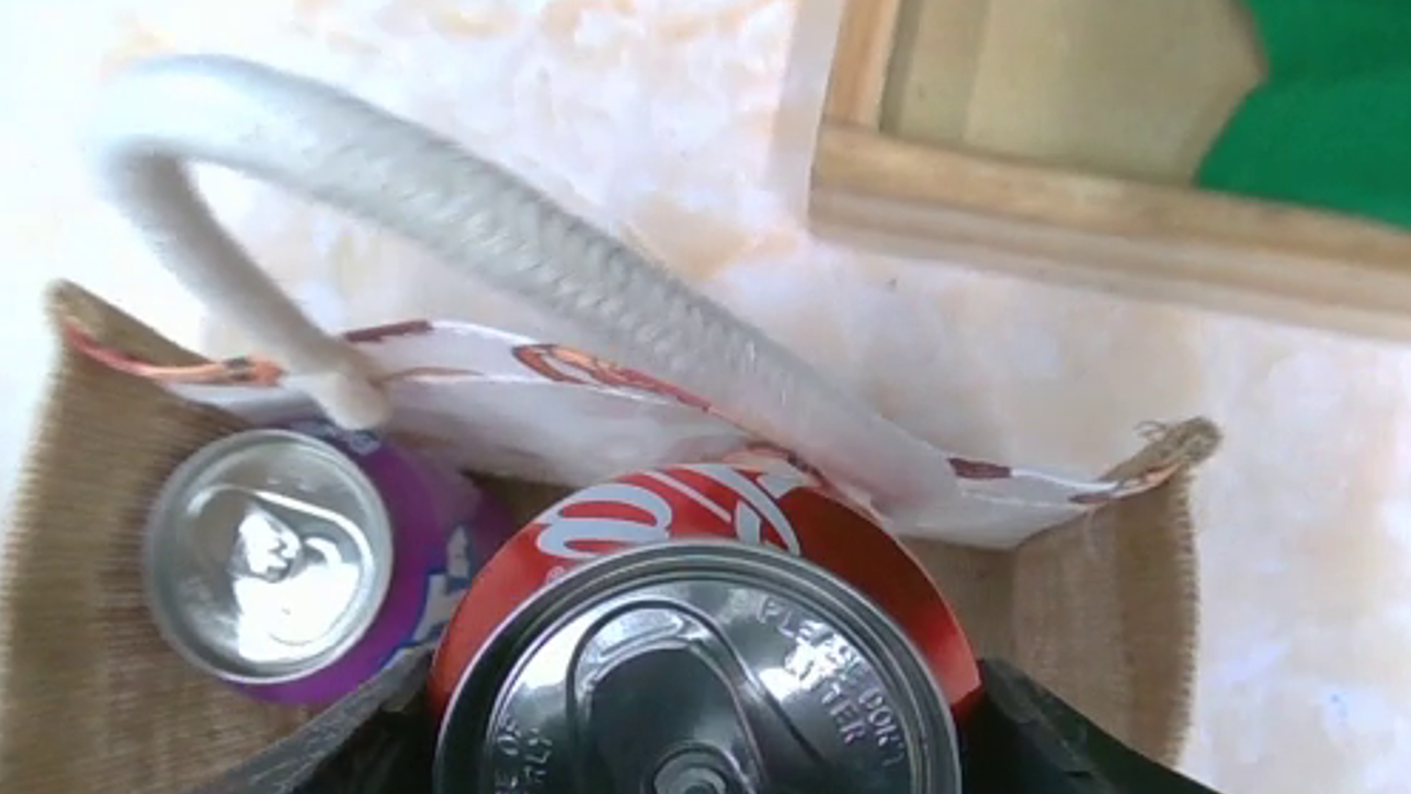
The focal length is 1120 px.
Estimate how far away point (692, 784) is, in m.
0.113
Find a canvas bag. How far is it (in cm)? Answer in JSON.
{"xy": [66, 758], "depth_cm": 21.7}
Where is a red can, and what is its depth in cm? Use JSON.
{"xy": [766, 502], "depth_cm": 12.2}
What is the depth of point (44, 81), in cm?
36.9
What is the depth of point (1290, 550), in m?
0.340
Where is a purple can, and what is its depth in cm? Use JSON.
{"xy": [311, 553], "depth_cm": 23.6}
